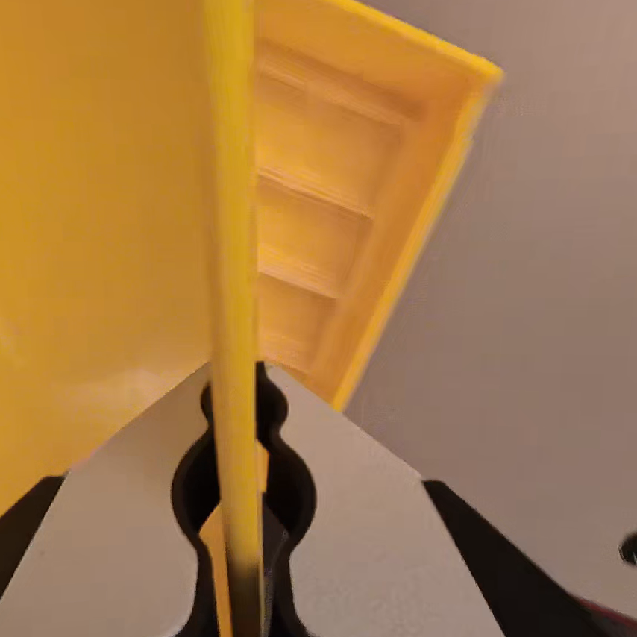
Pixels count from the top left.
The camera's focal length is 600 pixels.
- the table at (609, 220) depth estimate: 44.5 centimetres
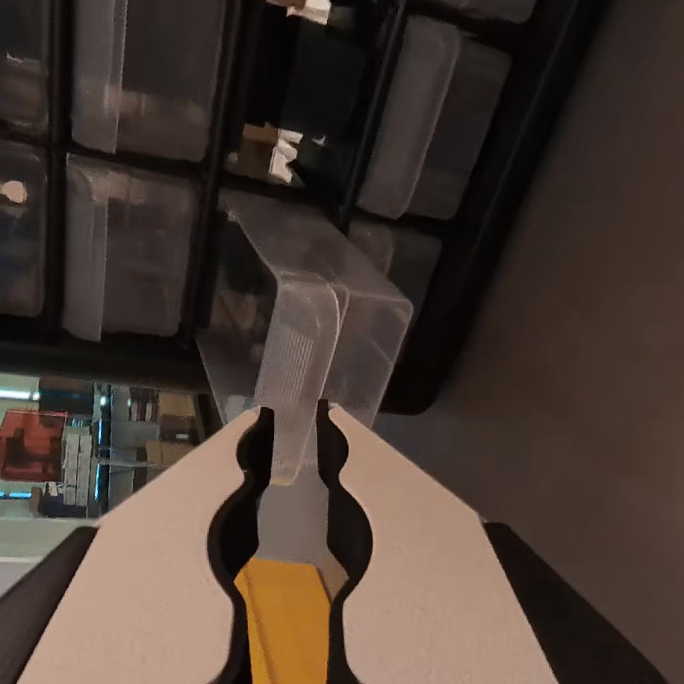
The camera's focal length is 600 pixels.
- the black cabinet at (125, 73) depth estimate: 18.1 centimetres
